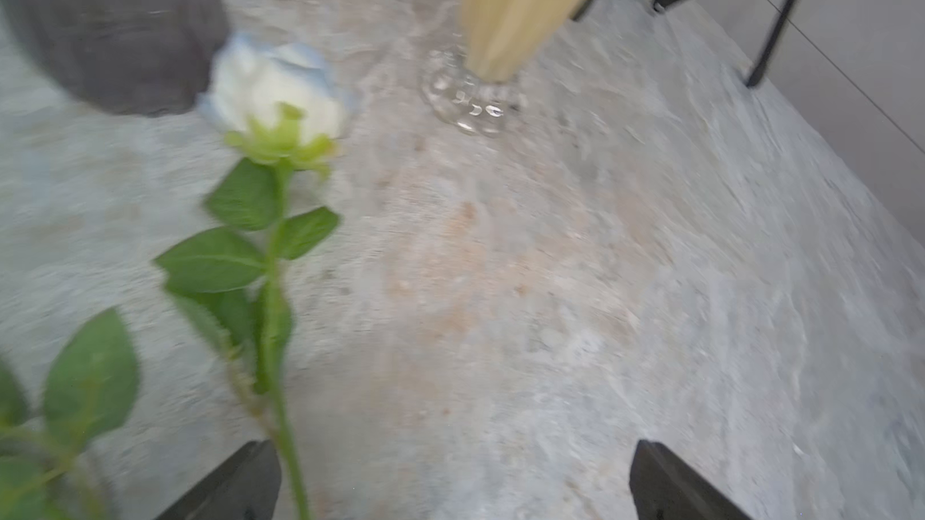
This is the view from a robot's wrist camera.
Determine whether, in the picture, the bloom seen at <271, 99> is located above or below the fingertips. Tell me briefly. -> The bloom seen at <271, 99> appears above the fingertips in the picture.
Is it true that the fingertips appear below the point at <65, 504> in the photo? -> No.
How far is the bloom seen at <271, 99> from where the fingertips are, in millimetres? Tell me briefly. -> The gap from the gripper tips to the bloom seen at <271, 99> is around 177 millimetres.
